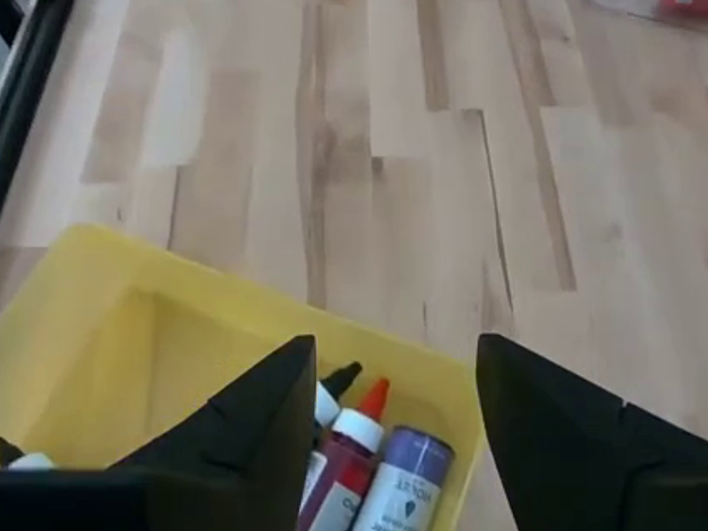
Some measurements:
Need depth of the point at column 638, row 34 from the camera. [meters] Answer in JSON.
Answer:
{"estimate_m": 0.455}
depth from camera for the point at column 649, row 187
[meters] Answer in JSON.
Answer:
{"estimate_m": 0.387}
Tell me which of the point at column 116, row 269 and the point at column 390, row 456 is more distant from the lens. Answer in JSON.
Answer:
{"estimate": "point at column 116, row 269"}
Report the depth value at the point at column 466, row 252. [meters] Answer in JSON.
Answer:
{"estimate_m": 0.370}
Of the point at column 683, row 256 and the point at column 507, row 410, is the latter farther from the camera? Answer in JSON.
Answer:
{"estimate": false}
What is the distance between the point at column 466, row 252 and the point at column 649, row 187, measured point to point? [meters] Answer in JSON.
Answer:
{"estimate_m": 0.144}
